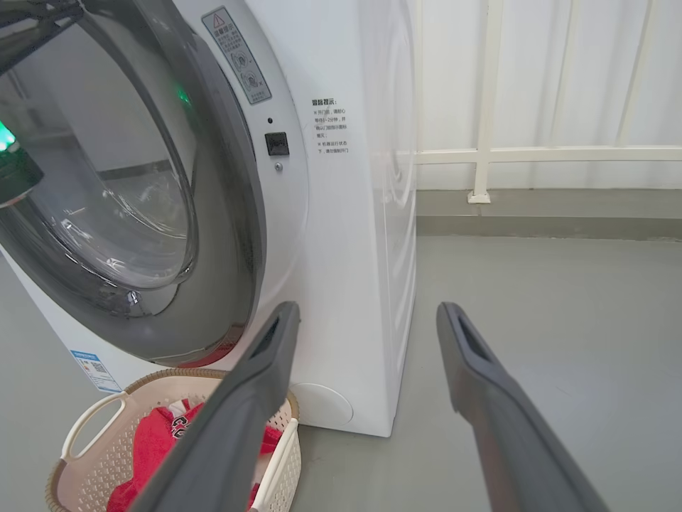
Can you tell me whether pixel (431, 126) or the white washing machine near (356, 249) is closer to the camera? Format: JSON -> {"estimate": "white washing machine near (356, 249)"}
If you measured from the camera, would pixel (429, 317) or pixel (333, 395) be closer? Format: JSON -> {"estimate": "pixel (333, 395)"}
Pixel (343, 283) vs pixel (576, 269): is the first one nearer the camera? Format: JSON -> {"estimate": true}
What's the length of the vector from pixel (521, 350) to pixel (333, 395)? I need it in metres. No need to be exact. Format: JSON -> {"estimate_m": 0.43}
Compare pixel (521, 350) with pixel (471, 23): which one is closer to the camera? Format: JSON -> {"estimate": "pixel (521, 350)"}
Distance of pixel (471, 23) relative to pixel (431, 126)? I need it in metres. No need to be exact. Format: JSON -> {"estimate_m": 0.31}
